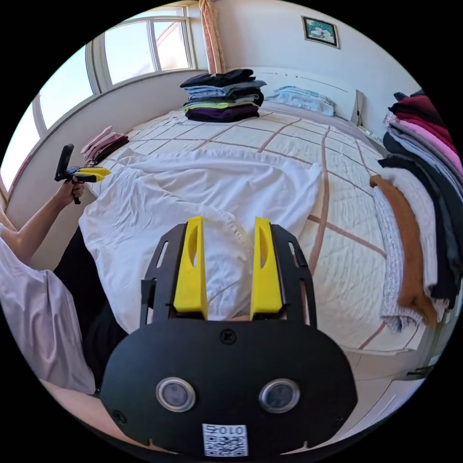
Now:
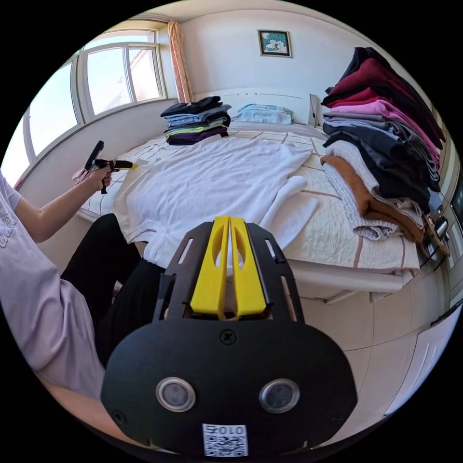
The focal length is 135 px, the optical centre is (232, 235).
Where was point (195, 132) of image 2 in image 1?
[218, 108]
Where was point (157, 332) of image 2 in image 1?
on the gripper
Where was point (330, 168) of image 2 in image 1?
[383, 199]
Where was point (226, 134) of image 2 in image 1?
[257, 115]
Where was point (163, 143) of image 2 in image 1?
[182, 117]
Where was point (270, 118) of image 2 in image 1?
[310, 105]
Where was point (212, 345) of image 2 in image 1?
on the gripper
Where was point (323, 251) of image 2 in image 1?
[336, 331]
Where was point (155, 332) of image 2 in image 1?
on the gripper
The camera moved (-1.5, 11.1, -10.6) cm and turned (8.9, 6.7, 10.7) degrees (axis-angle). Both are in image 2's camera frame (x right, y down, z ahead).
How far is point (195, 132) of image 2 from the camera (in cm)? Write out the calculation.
Match in image 1: (218, 108)
Lens distortion: too large to triangulate
Depth ≈ 68.1 cm
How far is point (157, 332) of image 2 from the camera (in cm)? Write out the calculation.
Match in image 1: it moves with the camera, so can't triangulate
Depth ≈ 4.3 cm
